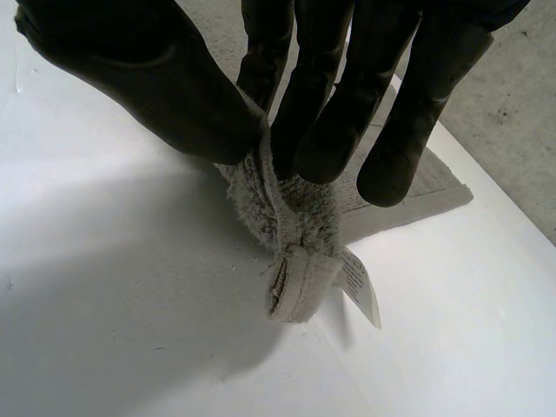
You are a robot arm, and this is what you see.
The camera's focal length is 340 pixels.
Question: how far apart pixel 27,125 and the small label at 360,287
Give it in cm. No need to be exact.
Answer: 17

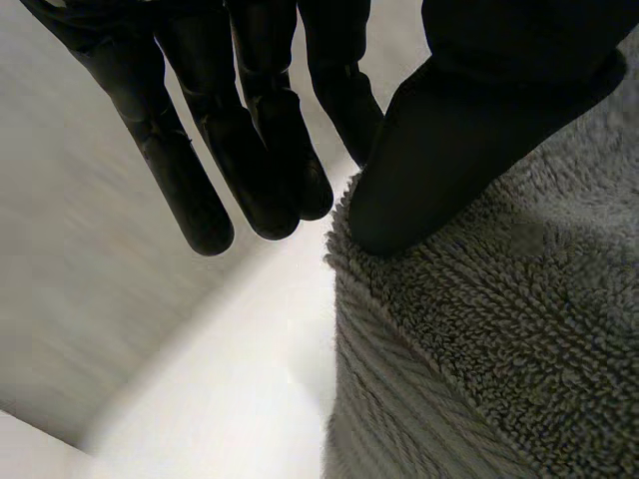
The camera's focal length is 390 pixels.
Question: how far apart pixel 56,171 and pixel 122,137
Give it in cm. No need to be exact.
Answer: 9

